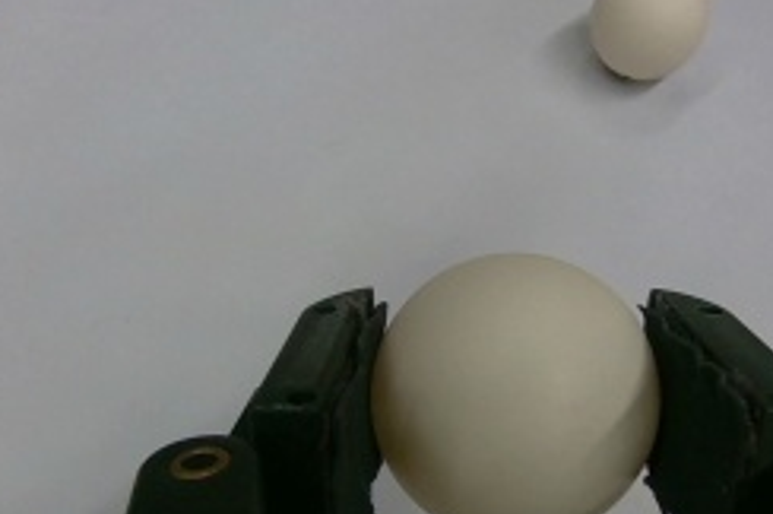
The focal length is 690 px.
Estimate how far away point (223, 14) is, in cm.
26.3
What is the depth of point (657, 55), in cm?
23.4
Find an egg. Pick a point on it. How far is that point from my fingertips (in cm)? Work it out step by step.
Where the fingertips would meet: pixel (505, 370), depth ~ 11.4 cm
Egg: pixel (514, 369), depth ~ 8.0 cm
Forward = object depth - fingertip depth = 8.0 - 11.4 = -3.4 cm
Right of the fingertips ~ -0.2 cm
Down from the fingertips ~ -0.2 cm
Distance = sqrt(forward**2 + right**2 + down**2) = sqrt((-3.4)**2 + (-0.2)**2 + (-0.2)**2) = 3.4 cm
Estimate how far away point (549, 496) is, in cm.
8.1
